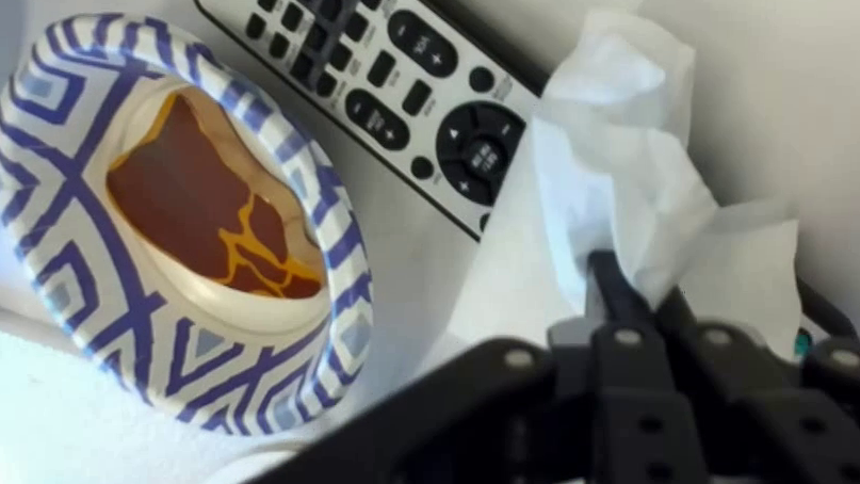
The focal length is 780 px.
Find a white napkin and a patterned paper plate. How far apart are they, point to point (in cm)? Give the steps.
White napkin: pixel (605, 190), depth ~ 15.9 cm
Patterned paper plate: pixel (241, 360), depth ~ 28.4 cm
Gap in the image plane ~ 12.6 cm
Depth gap = 28.4 - 15.9 = 12.5 cm
Distance = sqrt(gap in the image plane**2 + depth gap**2) = sqrt(12.6**2 + 12.5**2) = 17.7 cm
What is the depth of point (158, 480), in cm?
35.5
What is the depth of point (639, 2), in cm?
19.7
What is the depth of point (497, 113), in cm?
19.8
